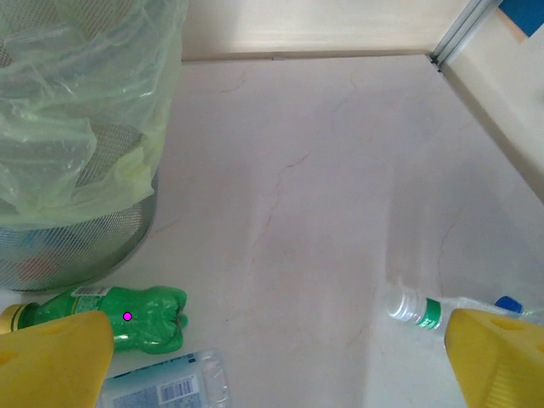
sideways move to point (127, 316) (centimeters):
left by 13.0
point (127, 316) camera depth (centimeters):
29.2
